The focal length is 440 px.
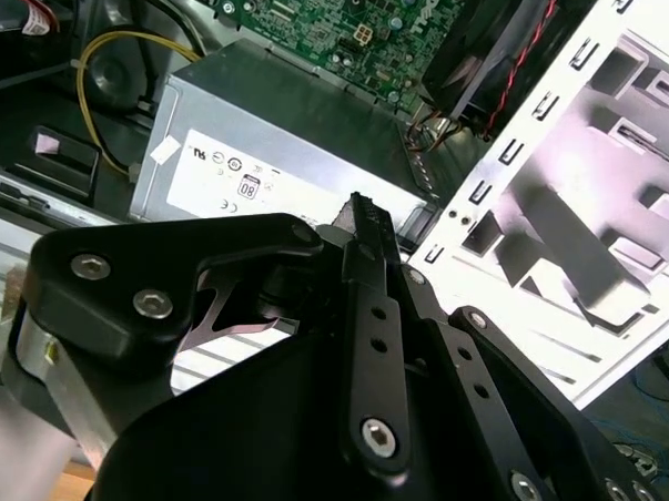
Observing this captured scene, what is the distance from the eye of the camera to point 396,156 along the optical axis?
0.831 feet

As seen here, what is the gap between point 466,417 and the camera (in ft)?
0.25

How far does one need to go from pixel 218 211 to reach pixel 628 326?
0.38 m

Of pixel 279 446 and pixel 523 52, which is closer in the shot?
pixel 279 446

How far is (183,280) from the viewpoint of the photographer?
0.08m

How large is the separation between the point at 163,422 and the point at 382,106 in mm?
317

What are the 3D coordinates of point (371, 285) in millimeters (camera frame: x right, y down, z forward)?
(9, 9, 107)

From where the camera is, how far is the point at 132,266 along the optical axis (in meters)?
0.08

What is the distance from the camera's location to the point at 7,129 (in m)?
0.26

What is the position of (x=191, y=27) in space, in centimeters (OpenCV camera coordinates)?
(-9.9, -15.5, 30.1)

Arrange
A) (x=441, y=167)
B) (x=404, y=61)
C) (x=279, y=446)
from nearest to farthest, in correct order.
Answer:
(x=279, y=446) → (x=441, y=167) → (x=404, y=61)

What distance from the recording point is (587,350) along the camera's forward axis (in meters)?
0.48

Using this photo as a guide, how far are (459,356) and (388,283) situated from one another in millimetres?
38

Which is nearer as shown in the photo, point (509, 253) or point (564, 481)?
point (564, 481)

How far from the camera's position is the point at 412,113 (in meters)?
0.33

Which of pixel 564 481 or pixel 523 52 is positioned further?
pixel 523 52

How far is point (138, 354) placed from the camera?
71 millimetres

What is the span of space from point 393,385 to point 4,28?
301 millimetres

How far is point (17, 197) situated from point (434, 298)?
0.21m

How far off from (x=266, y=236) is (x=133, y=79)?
0.30 m

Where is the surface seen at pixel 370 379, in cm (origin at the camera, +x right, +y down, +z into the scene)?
(0.6, 2.2, 7.6)

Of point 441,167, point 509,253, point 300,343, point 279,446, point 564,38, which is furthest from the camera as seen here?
point 509,253

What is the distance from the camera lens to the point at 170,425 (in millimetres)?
61
